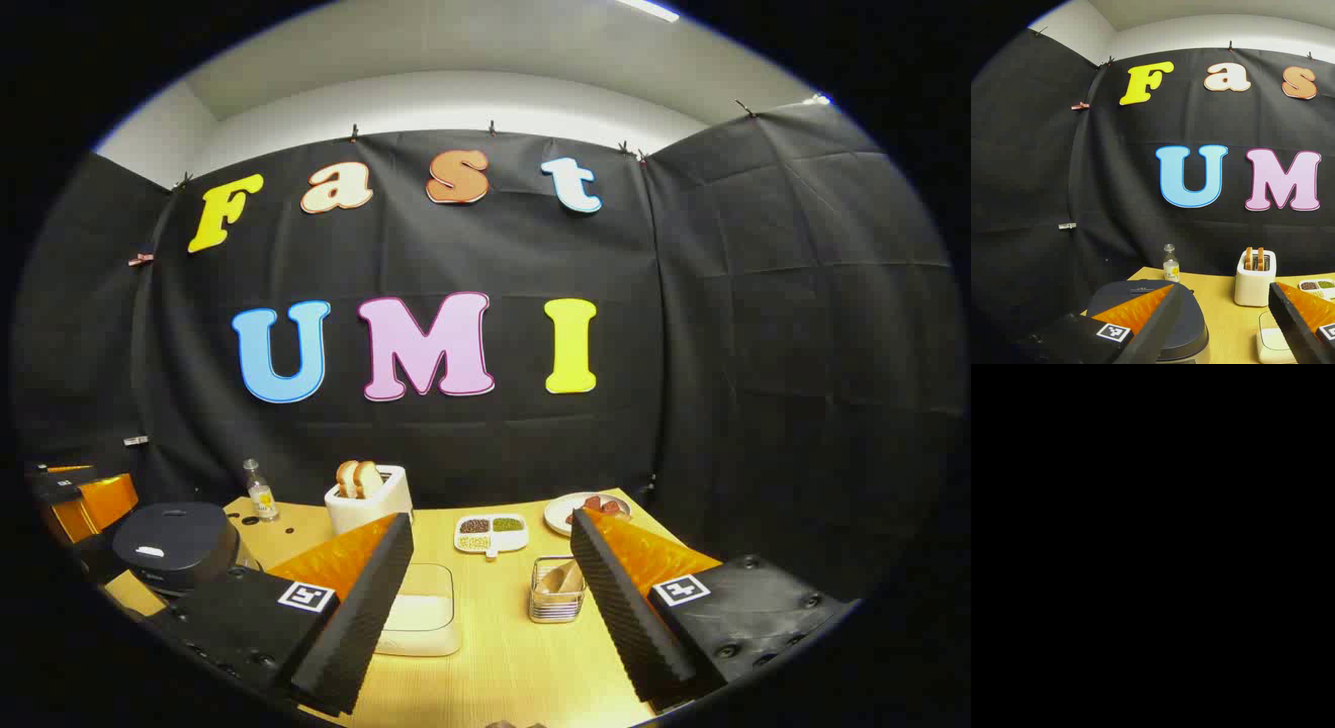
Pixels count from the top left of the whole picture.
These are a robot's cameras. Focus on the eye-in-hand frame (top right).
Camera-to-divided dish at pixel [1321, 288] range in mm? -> 394 mm
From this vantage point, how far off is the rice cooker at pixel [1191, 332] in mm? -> 239 mm
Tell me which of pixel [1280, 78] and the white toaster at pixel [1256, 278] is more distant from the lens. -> Pixel [1280, 78]
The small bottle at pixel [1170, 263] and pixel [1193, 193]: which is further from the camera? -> Pixel [1193, 193]
